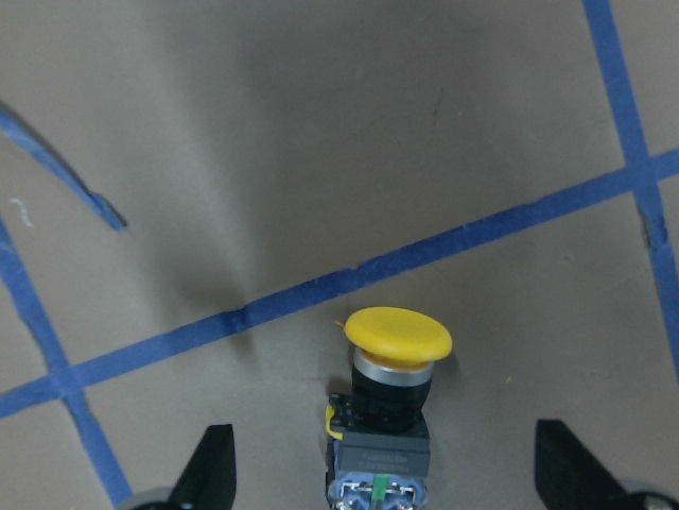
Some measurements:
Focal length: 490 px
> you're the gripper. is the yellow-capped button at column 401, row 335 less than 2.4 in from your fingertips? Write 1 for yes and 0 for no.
1
